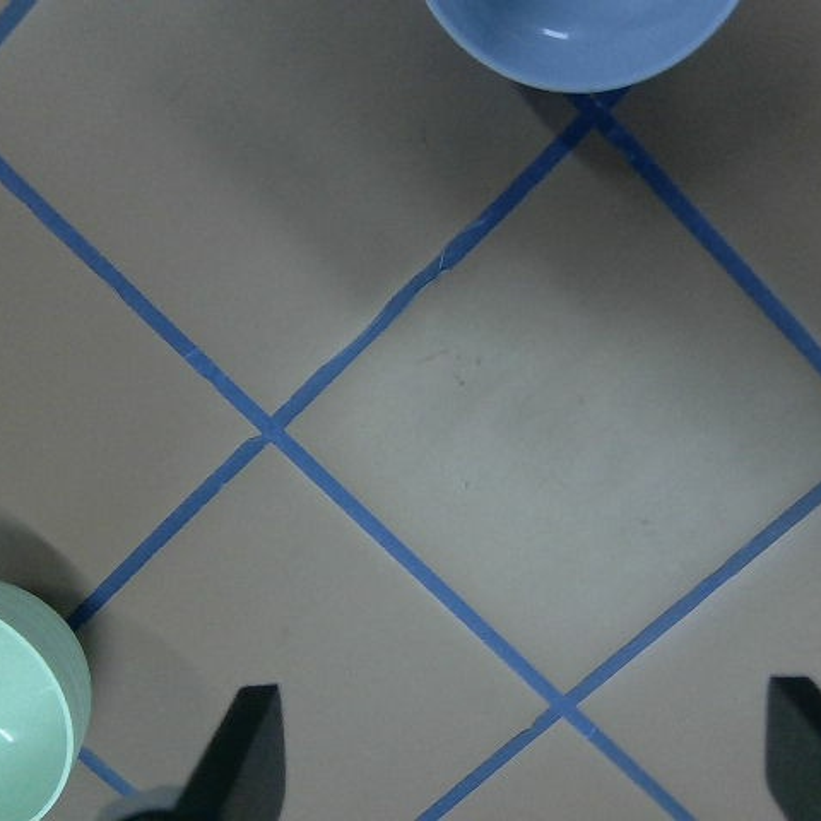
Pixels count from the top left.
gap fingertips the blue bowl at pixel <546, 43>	318 mm
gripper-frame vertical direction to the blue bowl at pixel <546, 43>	up
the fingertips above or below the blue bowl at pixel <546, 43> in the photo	below
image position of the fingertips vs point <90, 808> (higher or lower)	higher
